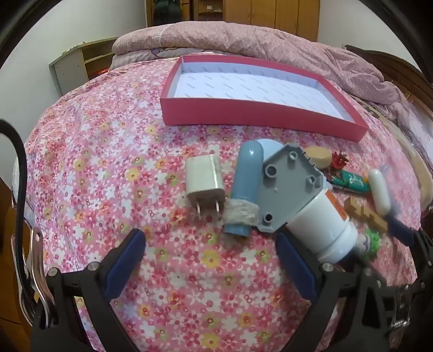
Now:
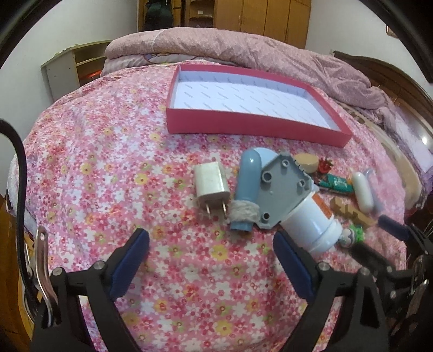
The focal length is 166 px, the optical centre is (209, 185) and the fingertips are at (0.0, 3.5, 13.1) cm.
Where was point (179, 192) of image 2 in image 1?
[171, 189]
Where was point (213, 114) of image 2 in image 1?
[212, 102]
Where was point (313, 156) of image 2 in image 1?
[326, 149]
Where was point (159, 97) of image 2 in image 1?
[159, 90]
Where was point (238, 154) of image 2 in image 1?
[240, 146]
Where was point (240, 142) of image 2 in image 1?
[243, 133]
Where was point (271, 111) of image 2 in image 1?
[280, 101]
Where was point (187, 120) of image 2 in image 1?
[184, 110]
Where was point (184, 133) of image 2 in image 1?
[182, 124]
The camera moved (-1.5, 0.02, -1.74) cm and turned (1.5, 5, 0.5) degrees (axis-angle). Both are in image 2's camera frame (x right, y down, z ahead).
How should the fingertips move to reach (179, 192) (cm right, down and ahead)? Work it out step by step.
Same point in image 1: (171, 189)
Lens distortion: small
Without the rotation = (171, 189) rotated by (-1.5, -5, -0.5) degrees = (155, 194)
Disparity in x = 155 − 179 = -24 px
Pixels from centre = 155 − 209 = -54 px
Depth = (focal length × move right − pixels from centre × move ahead) ÷ disparity = (166 × (-1.5) − (-54) × (-1.74)) ÷ (-24) = (-249 − 93.96) ÷ (-24) = -342.96 ÷ (-24) = 14.3 cm
Right of the camera = (x − centre x) × depth ÷ focal length = (179 − 209) × 14.3 ÷ 166 = -2.6 cm
Down from the camera = (y − centre y) × depth ÷ focal length = (192 − 185) × 14.3 ÷ 166 = 0.6 cm
From the fingertips = (right, down, depth) − fingertips = (-2.6, 0.6, 14.3) − (0.0, 3.5, 13.1) = (-2.6, -2.9, 1.2) cm
Would closing now pinch that exact spot? no
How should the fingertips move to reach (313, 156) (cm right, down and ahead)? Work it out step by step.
Same point in image 1: (326, 149)
Lens distortion: too large to triangulate
Depth by eye ≈ 15.9 cm
Right of the camera ≈ 11.8 cm
Down from the camera ≈ -3.3 cm
From the fingertips = (right, down, depth) − fingertips = (11.8, -3.3, 15.9) − (0.0, 3.5, 13.1) = (11.8, -6.8, 2.8) cm
Would closing now pinch that exact spot? no
